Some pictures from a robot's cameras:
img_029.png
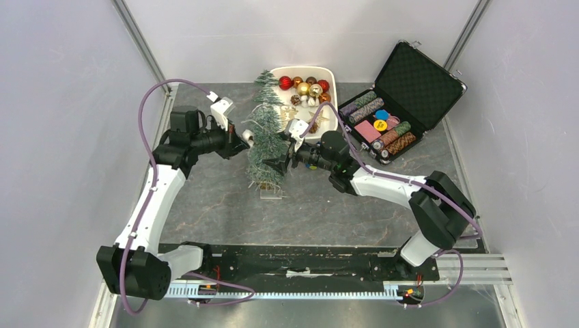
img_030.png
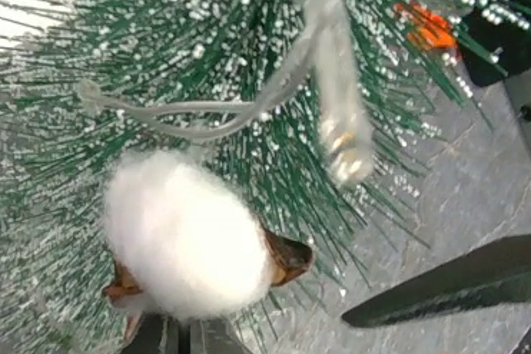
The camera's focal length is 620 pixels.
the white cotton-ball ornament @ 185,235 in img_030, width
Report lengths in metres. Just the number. 0.028
